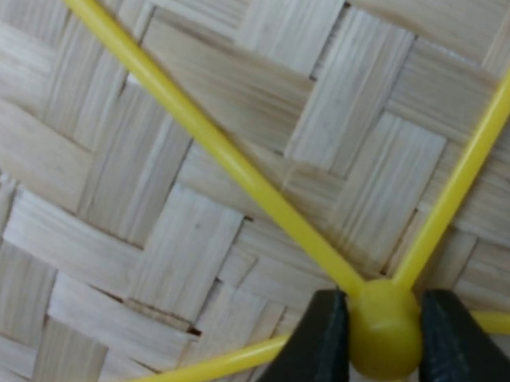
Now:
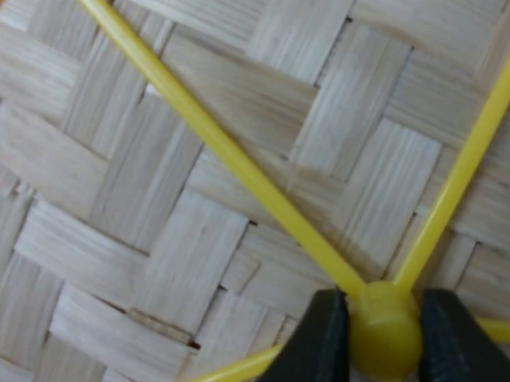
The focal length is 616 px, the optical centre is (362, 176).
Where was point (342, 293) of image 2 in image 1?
on the gripper
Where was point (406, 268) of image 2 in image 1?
moved
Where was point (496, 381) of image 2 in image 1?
on the gripper
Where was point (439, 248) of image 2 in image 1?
moved
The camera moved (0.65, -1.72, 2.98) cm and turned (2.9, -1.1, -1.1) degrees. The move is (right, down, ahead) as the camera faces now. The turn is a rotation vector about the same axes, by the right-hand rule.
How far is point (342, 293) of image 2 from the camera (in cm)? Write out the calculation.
Same point in image 1: it moves with the camera, so can't triangulate
Depth by eye ≈ 11.3 cm
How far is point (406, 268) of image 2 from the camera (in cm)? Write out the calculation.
Same point in image 1: it moved, so can't triangulate
Depth by eye ≈ 12.0 cm
